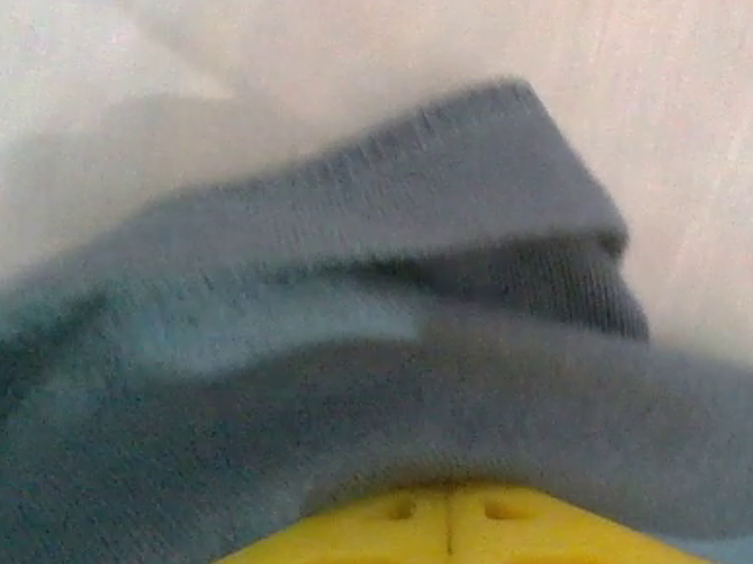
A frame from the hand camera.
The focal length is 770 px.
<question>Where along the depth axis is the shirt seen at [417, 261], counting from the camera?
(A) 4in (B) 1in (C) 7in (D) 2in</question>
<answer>(A) 4in</answer>
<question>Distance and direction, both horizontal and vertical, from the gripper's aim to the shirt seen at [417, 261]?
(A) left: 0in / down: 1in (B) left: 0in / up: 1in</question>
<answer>(B) left: 0in / up: 1in</answer>
